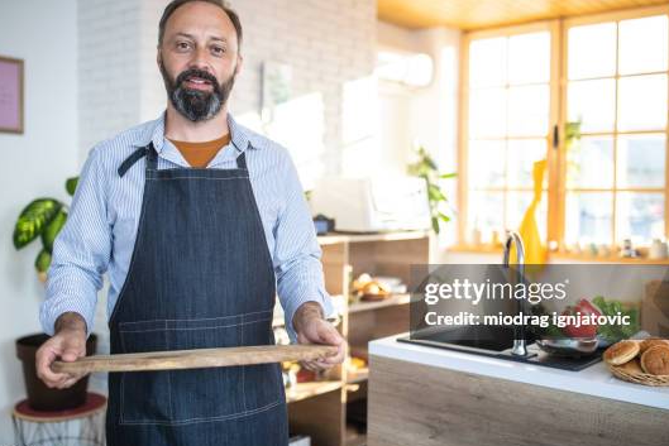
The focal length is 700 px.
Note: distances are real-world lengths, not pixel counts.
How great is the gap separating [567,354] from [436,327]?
0.53 meters

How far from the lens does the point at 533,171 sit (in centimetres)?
581

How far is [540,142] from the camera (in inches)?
243

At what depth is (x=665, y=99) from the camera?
5.54m

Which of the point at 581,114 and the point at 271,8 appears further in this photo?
the point at 581,114

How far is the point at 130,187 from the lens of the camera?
1.76m

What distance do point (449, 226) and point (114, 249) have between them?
510cm

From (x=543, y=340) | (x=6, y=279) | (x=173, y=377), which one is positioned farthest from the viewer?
(x=6, y=279)

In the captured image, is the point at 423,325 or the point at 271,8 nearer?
the point at 423,325

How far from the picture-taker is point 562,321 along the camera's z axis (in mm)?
2212

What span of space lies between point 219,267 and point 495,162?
5073 millimetres

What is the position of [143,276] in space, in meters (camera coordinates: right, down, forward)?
(-0.47, 0.13, 1.71)

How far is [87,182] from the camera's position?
1.75 metres

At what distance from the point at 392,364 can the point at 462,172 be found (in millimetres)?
4381

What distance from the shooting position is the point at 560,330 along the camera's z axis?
2211 millimetres

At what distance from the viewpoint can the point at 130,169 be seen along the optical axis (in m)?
1.77

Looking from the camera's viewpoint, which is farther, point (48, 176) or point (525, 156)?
point (525, 156)

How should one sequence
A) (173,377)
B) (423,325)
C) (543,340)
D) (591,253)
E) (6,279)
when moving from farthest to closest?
(591,253)
(6,279)
(423,325)
(543,340)
(173,377)

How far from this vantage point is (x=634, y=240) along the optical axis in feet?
18.5

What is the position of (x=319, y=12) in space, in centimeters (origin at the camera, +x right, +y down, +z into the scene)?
(-10, -143, 471)

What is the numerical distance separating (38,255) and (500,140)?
4.26m

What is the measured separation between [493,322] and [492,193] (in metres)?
4.26

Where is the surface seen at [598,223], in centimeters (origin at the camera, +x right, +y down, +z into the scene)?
(224, 0, 590)
